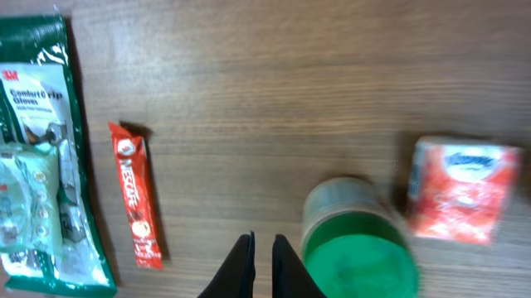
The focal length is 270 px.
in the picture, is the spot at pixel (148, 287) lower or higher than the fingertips lower
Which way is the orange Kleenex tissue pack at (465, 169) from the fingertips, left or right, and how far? 13.5 cm to the right
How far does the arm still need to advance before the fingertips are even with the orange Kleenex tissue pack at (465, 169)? 8.6 cm
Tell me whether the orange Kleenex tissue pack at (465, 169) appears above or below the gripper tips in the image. above
